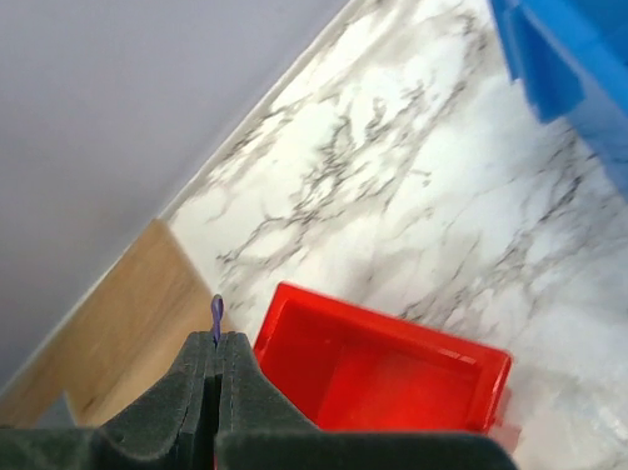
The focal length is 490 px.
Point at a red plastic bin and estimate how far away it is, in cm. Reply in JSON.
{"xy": [358, 369], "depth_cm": 30.2}
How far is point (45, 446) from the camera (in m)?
0.033
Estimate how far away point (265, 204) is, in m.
0.393
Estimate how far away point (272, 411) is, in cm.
8.6
